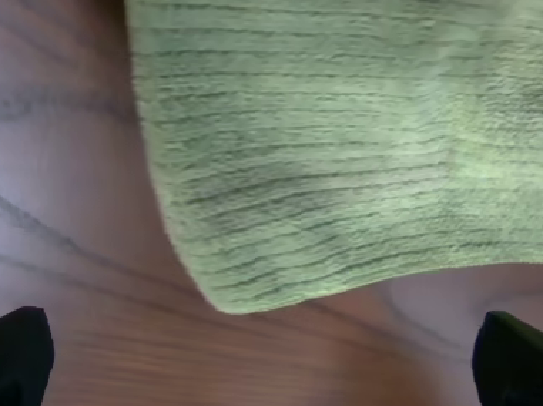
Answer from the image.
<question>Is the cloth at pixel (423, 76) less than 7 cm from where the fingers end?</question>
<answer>No</answer>
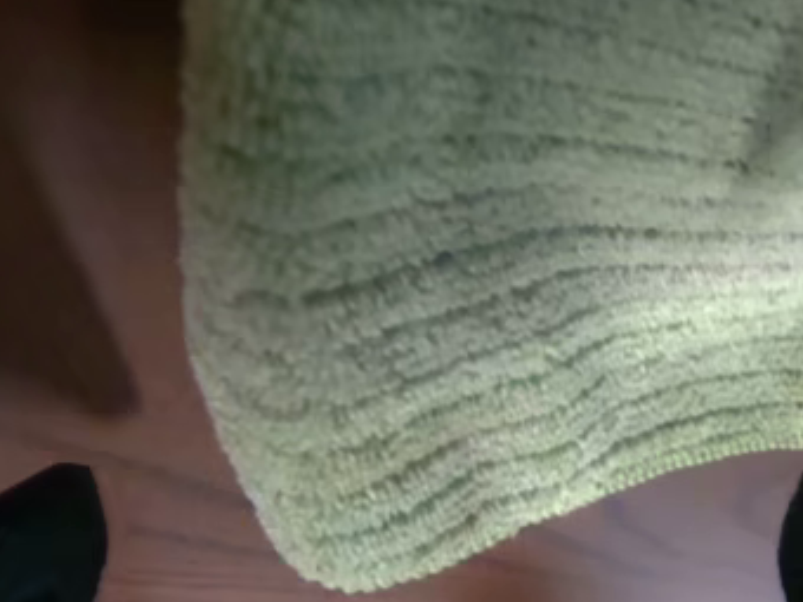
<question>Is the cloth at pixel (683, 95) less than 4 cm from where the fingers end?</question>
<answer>No</answer>
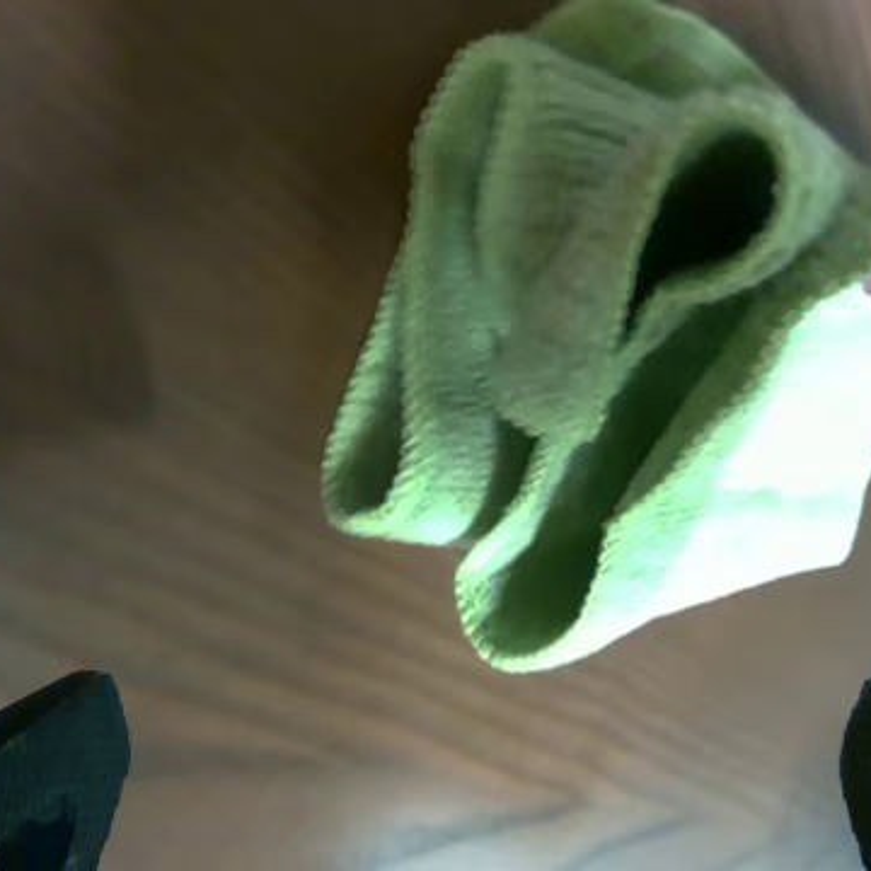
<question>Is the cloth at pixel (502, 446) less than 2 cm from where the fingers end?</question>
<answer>No</answer>
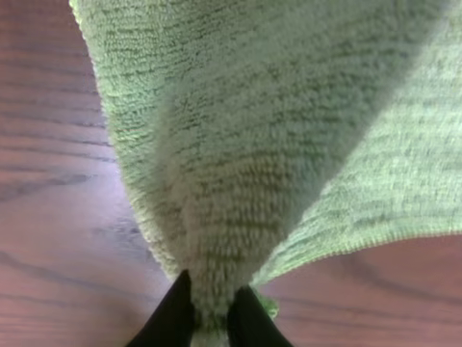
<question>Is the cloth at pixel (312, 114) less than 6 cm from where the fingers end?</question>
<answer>No</answer>
